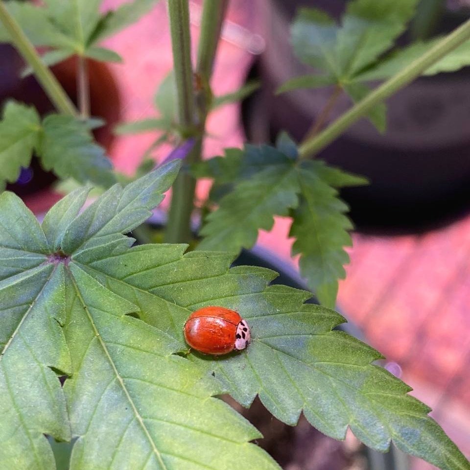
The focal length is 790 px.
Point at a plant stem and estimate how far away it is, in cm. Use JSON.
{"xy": [184, 119], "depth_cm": 11.8}
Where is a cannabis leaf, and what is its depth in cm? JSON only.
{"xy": [280, 196], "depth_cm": 11.7}
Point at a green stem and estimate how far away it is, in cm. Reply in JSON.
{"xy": [83, 87], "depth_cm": 13.3}
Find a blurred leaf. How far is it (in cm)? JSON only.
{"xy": [251, 208], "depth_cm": 11.7}
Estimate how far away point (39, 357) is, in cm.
9.2
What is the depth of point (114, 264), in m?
0.10
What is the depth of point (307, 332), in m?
0.09
